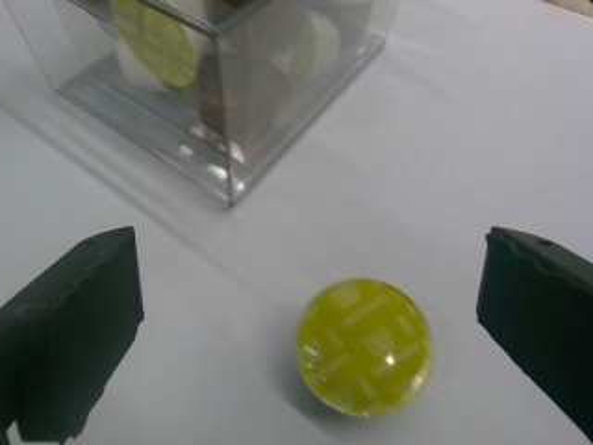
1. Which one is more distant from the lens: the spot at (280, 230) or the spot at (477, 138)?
The spot at (477, 138).
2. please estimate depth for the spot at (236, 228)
22 cm.
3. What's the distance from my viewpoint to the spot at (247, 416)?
17 cm.
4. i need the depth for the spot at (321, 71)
25 cm.
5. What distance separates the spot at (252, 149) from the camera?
23 cm.
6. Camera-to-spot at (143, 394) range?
17 cm.
